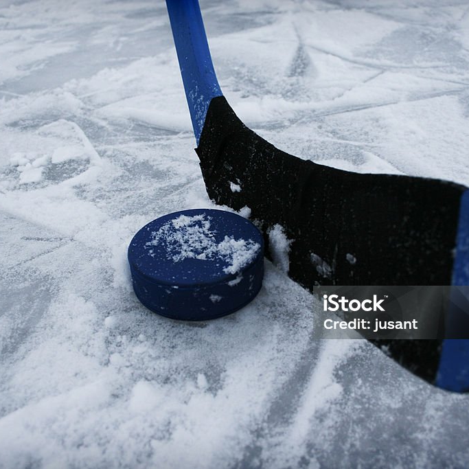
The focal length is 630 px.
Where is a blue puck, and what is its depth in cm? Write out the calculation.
Location: (197, 264)
Opposite edges: (130, 270), (264, 257)
Apparent span = sqrt((264 - 130)^2 + (270 - 257)^2) = 135 px
True span ≈ 7.6 cm
Depth = focal length * true span / apparent span = 630 * 7.6 / 135 = 35.5 cm
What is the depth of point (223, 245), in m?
0.363
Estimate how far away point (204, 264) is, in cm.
35.0
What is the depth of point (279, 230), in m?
0.382
